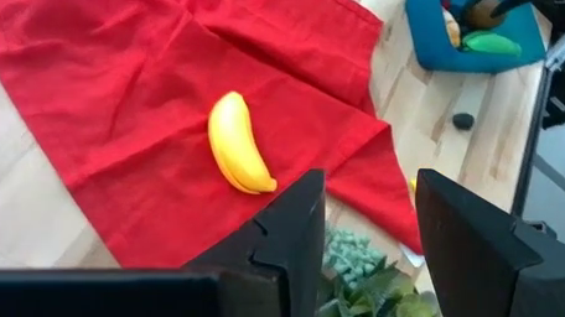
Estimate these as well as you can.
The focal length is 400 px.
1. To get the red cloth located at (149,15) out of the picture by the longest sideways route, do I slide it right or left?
Right.
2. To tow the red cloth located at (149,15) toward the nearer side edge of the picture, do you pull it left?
Yes.
